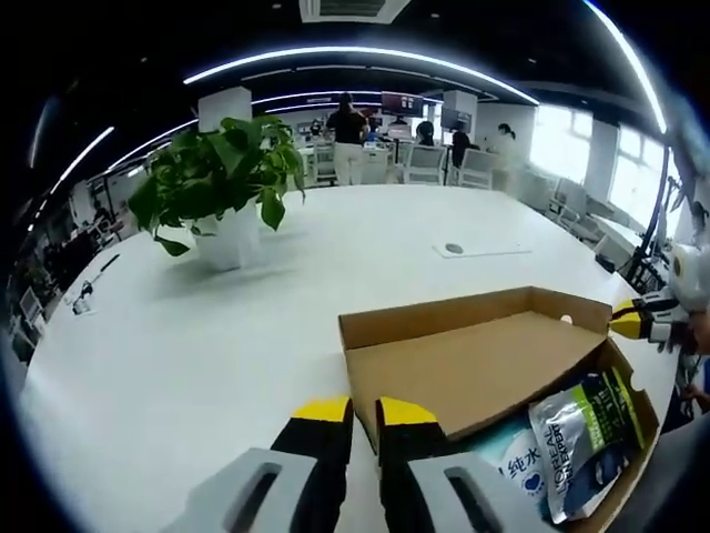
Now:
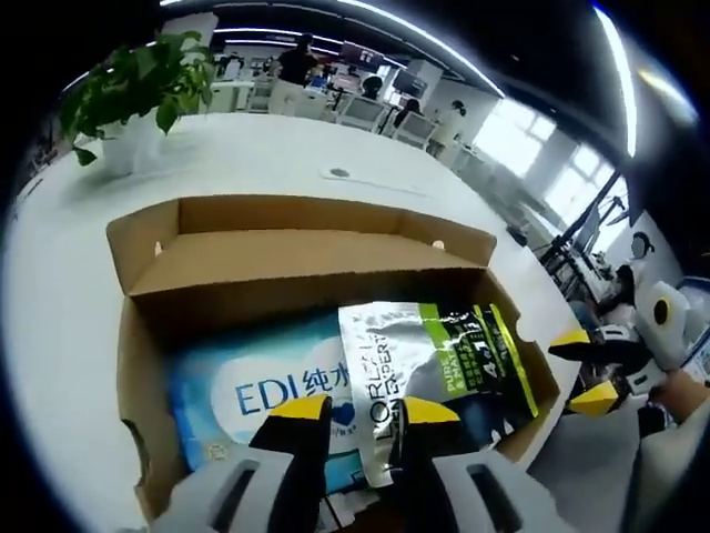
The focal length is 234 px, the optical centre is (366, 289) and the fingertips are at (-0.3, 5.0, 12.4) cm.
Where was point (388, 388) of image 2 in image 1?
[562, 458]
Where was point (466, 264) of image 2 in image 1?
[594, 339]
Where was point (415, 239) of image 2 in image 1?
[544, 314]
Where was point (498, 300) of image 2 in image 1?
[617, 362]
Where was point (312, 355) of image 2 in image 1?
[511, 449]
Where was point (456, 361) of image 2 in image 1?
[597, 425]
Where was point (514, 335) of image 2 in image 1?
[629, 388]
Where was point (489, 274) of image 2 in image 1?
[610, 342]
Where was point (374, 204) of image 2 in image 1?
[507, 290]
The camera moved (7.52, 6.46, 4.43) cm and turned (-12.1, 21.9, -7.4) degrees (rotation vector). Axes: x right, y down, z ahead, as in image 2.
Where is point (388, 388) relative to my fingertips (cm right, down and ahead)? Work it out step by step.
Match in image 1: (562, 458)
Lens distortion: too large to triangulate
Estimated depth ≈ 12.7 cm
Right of the camera ≈ 1.3 cm
Down from the camera ≈ 5.7 cm
Offset = (right, down, depth) − fingertips = (1.3, 5.7, 12.7) − (-0.3, 5.0, 12.4) = (1.6, 0.7, 0.3) cm
Would the fingertips close on that exact spot? yes
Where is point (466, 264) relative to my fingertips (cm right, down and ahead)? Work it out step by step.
Match in image 1: (594, 339)
Lens distortion: too large to triangulate
Estimated depth ≈ 21.3 cm
Right of the camera ≈ 9.8 cm
Down from the camera ≈ -2.5 cm
Offset = (right, down, depth) − fingertips = (9.8, -2.5, 21.3) − (-0.3, 5.0, 12.4) = (10.1, -7.5, 8.9) cm
Would the fingertips close on that exact spot? no
